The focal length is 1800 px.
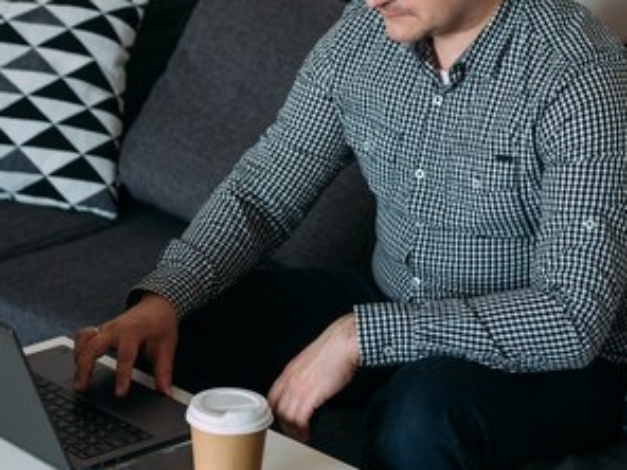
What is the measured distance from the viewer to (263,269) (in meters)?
2.45

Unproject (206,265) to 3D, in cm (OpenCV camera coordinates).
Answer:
(-14, 4, 231)

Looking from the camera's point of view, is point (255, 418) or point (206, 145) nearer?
point (255, 418)

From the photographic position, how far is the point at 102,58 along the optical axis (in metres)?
3.02

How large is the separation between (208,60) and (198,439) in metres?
1.31

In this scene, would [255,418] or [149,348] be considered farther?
[149,348]

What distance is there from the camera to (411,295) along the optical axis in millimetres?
2371

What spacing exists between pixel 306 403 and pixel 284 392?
0.03 m

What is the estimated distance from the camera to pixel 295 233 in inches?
107

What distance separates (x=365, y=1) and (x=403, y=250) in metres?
0.33

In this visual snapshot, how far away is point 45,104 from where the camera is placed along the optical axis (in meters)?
2.97

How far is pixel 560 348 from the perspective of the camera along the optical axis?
2091 mm

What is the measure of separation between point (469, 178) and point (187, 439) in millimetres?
553

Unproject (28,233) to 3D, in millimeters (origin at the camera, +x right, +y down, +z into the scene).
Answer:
(-455, -2, 2889)

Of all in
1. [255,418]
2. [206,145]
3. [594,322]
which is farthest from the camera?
[206,145]

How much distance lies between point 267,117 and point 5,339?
1.16 metres

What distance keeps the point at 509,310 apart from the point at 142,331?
0.43 meters

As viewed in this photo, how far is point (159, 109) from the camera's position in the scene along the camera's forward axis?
3.00m

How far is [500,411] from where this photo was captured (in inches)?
82.7

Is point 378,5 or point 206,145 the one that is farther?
point 206,145

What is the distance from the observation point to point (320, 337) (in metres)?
2.14

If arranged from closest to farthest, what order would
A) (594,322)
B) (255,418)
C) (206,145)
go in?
(255,418) < (594,322) < (206,145)

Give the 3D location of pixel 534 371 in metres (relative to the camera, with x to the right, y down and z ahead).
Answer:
(0.26, 0.16, 2.15)
